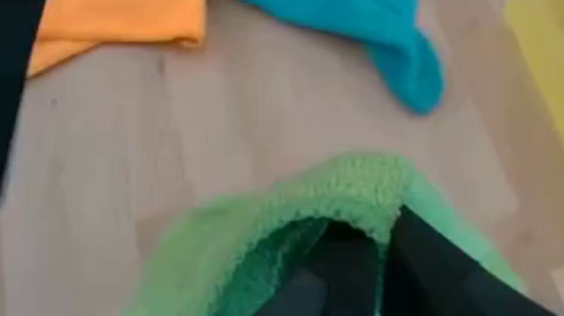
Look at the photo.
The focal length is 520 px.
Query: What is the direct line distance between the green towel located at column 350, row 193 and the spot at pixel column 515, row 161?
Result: 34.1 centimeters
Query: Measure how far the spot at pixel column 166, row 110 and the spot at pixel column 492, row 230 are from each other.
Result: 26.8 centimeters
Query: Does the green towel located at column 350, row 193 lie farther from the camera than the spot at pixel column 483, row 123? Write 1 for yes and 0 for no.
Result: 0
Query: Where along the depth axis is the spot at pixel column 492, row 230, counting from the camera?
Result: 37.8 centimeters
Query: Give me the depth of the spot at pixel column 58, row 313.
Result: 37.6 centimeters
